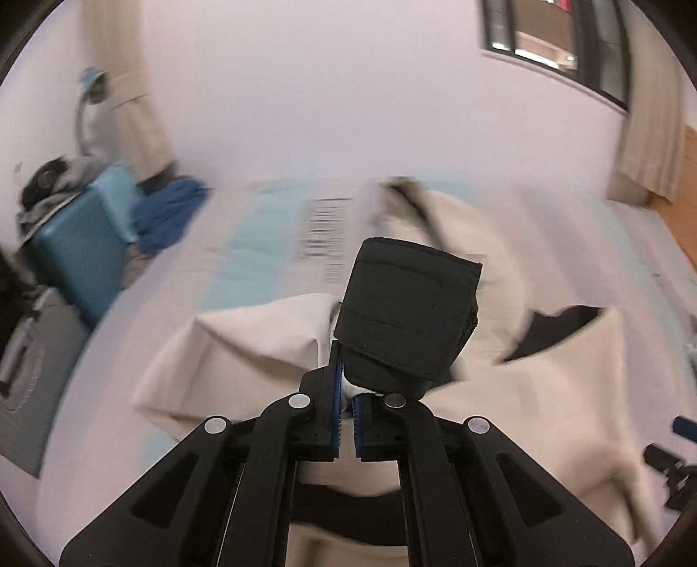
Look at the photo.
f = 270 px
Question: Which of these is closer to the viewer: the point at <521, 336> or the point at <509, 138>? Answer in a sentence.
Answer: In this photo, of the point at <521, 336> and the point at <509, 138>, the one closer to the camera is the point at <521, 336>.

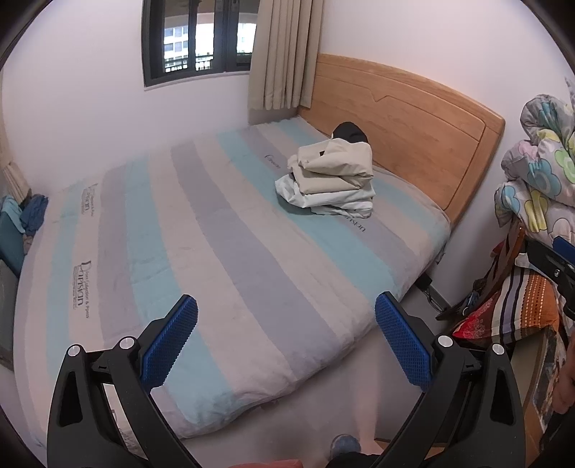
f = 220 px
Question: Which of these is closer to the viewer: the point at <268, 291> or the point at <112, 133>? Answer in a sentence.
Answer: In this photo, of the point at <268, 291> and the point at <112, 133>, the one closer to the camera is the point at <268, 291>.

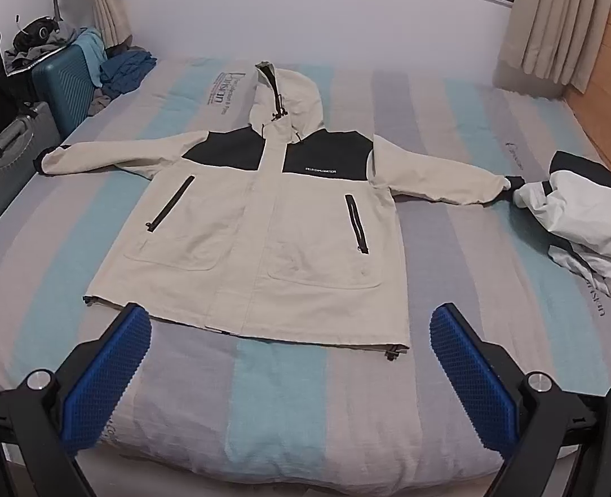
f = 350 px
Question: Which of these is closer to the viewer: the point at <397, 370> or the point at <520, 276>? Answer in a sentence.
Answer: In this photo, of the point at <397, 370> and the point at <520, 276>, the one closer to the camera is the point at <397, 370>.

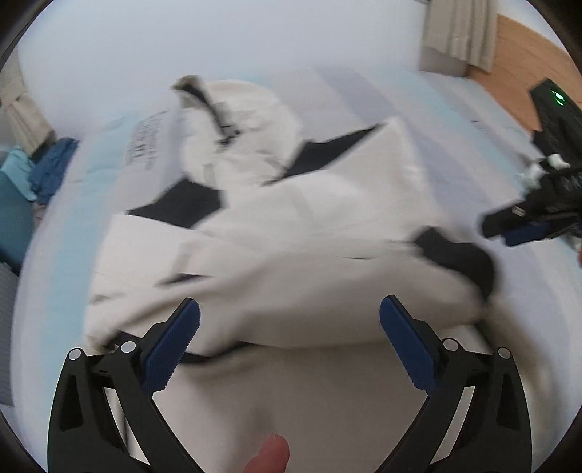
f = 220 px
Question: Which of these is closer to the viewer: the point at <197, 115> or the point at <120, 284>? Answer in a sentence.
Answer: In this photo, of the point at <197, 115> and the point at <120, 284>, the one closer to the camera is the point at <120, 284>.

